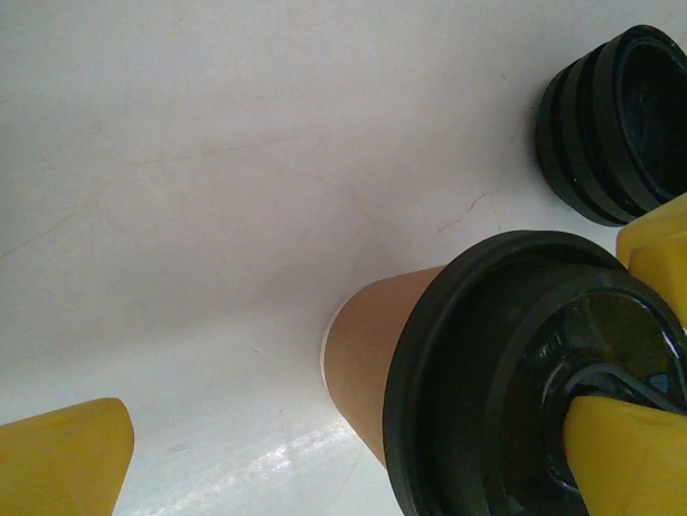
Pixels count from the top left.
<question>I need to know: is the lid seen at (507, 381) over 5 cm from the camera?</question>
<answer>Yes</answer>
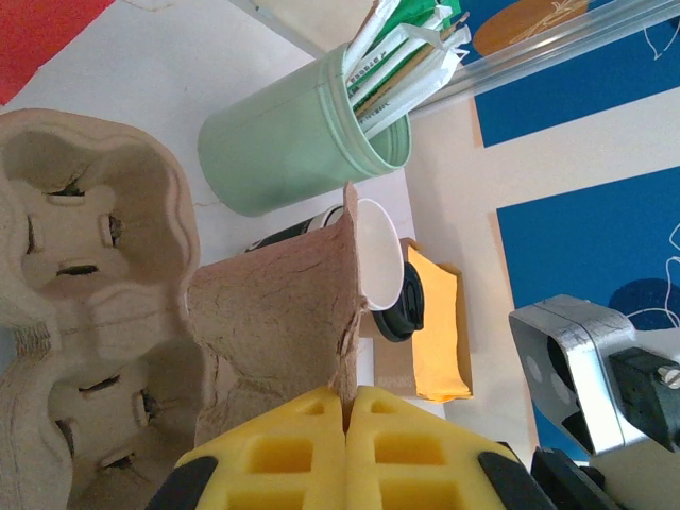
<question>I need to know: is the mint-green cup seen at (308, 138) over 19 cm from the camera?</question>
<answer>Yes</answer>
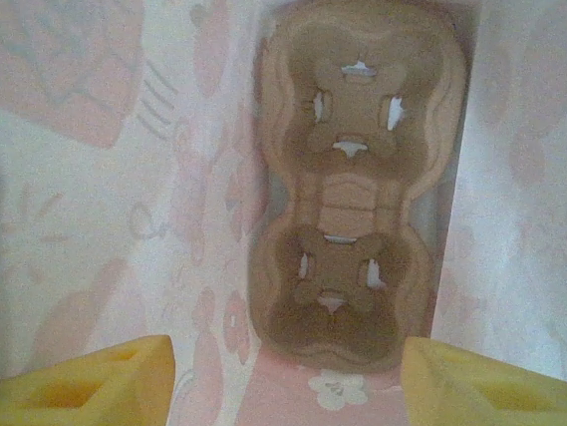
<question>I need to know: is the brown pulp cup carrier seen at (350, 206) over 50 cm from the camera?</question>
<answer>No</answer>
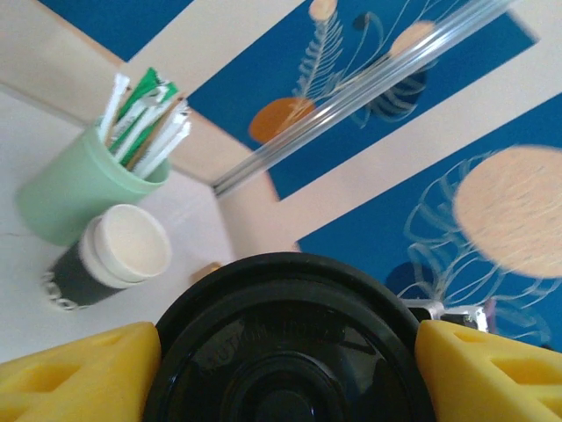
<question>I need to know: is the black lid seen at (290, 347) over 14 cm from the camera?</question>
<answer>No</answer>
